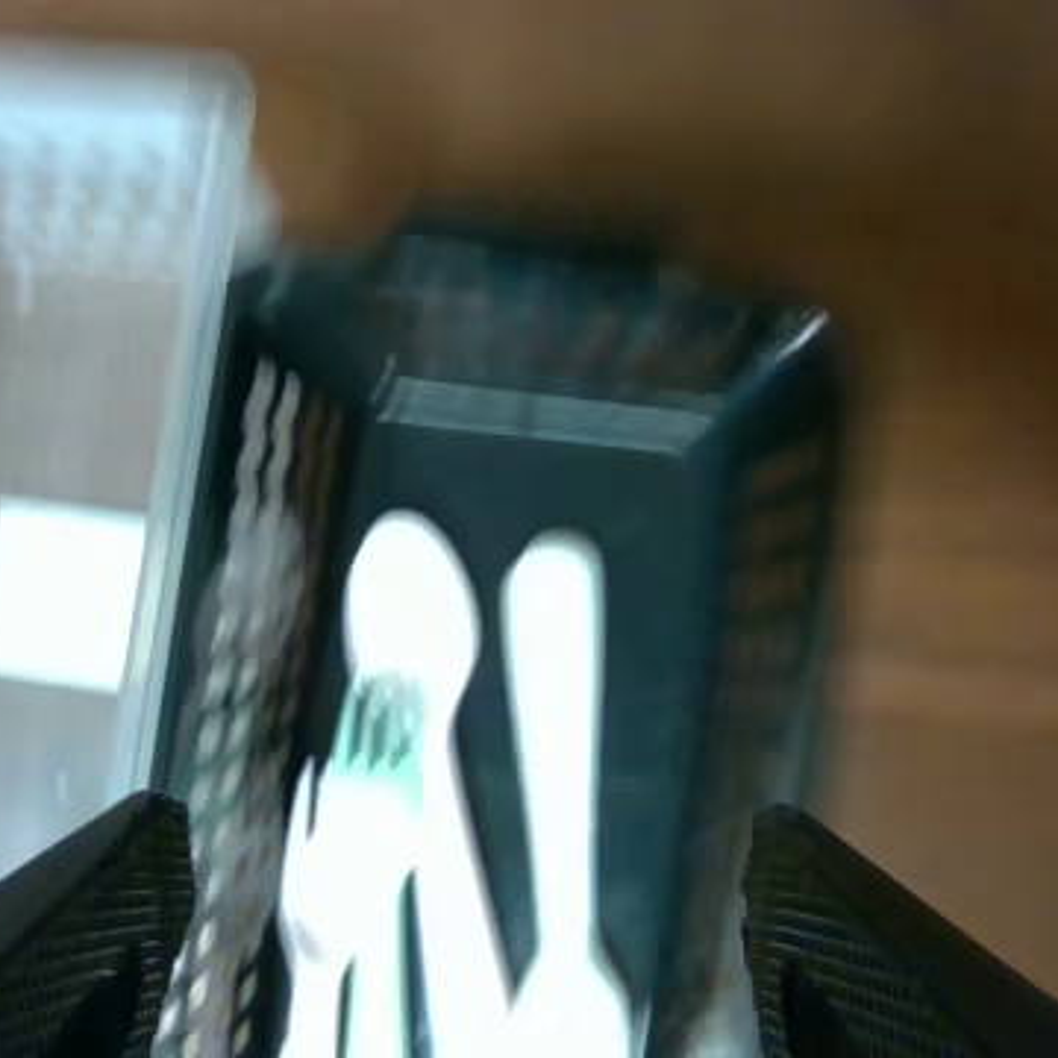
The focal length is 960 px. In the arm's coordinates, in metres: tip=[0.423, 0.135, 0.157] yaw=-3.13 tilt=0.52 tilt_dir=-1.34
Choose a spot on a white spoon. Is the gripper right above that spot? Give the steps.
White spoon: at (565, 615)
Going straight down, the gripper lands at: (541, 704)
Error right in the image ~ 0.006 m
Error up in the image ~ 0.023 m
Image right, in the arm's axes = (cos(yaw), sin(yaw)) = (cos(-3.13), sin(-3.13)) = (-1.000, -0.012)
Image up, in the arm's axes = (-sin(yaw), cos(yaw)) = (0.012, -1.000)
Move = error right * image right + error up * image up = 0.006 * (-1.000, -0.012) + 0.023 * (0.012, -1.000) = (-0.006, -0.023) m
New position = tip + move = (0.423, 0.135) + (-0.006, -0.023) = (0.417, 0.112) m
Length of the move = sqrt((-0.006)**2 + (-0.023)**2) = 0.024 m
Lined up (within 0.02 m)? 0.024 >= 0.02, so no
